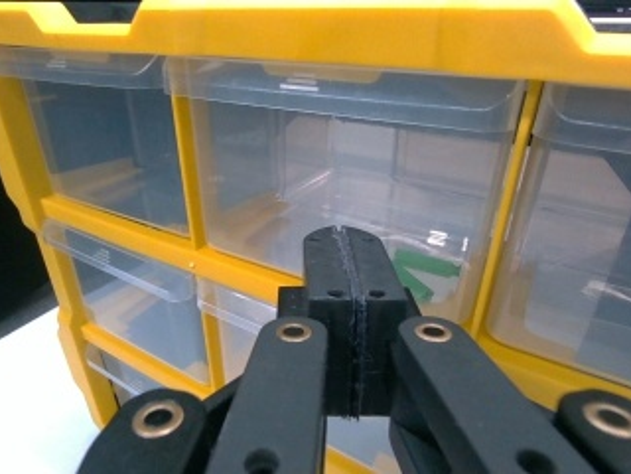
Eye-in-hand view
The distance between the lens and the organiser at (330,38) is 0.117 meters.
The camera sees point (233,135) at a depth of 0.160 meters.
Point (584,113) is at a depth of 0.095 meters.
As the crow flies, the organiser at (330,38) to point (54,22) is 0.129 meters.
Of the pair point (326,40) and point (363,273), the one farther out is point (326,40).
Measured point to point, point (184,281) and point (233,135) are 0.078 meters apart.
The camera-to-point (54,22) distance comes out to 0.172 meters.
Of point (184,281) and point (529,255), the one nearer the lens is point (529,255).
